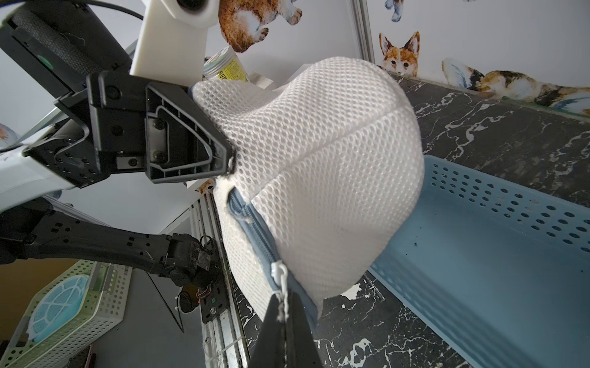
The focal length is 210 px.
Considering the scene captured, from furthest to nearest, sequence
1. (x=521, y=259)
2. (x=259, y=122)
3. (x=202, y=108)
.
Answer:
(x=521, y=259) → (x=202, y=108) → (x=259, y=122)

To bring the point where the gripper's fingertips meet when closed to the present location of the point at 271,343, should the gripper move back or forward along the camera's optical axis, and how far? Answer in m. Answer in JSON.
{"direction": "back", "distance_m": 0.031}

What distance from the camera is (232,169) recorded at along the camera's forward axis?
110 mm

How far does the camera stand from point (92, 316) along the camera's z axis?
53.6 cm

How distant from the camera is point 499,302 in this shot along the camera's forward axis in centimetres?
28.1

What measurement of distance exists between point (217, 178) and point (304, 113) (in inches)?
2.38

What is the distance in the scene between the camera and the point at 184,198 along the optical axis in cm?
75.1

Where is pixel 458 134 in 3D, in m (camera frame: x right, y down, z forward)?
(0.372, -0.105, 0.444)

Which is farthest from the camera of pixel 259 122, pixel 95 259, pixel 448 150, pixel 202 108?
pixel 448 150

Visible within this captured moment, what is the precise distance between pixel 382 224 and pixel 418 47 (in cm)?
64.5

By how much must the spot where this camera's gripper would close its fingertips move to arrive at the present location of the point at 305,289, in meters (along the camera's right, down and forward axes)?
(0.009, -0.003, 0.008)

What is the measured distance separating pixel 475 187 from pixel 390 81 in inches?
12.49

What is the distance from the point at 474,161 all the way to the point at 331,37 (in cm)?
52.9

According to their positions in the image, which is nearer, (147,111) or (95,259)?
(147,111)

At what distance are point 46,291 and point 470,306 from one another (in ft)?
3.66

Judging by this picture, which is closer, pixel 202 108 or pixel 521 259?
pixel 202 108

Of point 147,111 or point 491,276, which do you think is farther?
point 491,276

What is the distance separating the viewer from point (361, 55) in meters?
0.73

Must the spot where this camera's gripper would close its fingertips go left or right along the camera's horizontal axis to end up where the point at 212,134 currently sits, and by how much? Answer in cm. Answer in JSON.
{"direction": "left", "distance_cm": 4.2}

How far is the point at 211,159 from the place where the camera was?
0.12m

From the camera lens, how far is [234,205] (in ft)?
0.36

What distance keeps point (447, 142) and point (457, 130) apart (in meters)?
0.04

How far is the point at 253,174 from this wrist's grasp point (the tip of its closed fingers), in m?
0.06

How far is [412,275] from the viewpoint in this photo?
0.34 meters

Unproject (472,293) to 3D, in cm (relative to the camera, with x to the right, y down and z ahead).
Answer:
(26.9, 14.4, 29.7)

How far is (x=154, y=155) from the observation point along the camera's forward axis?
0.505 ft

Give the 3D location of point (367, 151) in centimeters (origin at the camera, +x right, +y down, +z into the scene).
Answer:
(4.6, -1.9, 11.8)
